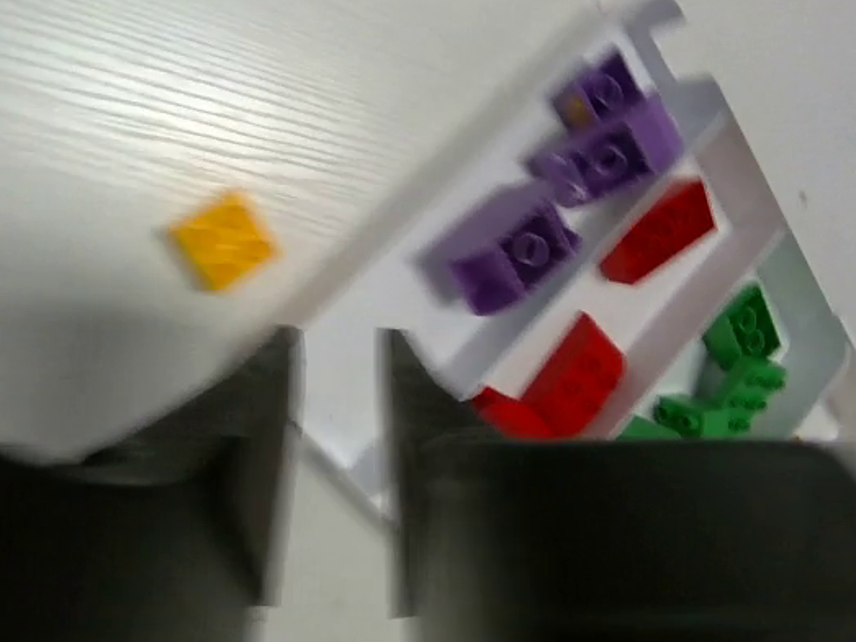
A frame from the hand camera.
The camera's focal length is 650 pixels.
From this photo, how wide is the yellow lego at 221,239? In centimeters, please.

around 3.0 cm

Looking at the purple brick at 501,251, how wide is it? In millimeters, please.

around 56 mm

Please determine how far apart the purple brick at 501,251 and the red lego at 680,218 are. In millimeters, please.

around 125 mm

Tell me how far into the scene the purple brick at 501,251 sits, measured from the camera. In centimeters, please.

around 27.4 cm

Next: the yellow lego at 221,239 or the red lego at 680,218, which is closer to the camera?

the yellow lego

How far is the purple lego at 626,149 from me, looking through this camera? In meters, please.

around 0.294 m

